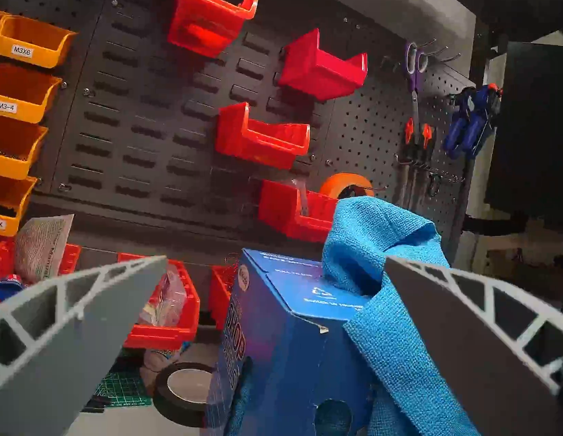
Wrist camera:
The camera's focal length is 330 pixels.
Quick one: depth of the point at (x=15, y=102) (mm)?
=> Estimated at 364 millimeters.
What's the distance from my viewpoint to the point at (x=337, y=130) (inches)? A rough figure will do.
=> About 27 inches.
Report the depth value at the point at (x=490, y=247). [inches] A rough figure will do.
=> I'd say 45 inches.
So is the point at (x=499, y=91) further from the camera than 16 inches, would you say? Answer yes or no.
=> Yes
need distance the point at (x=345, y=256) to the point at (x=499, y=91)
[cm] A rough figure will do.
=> Around 67 centimeters.
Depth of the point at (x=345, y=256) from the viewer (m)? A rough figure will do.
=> I'd say 0.31 meters.
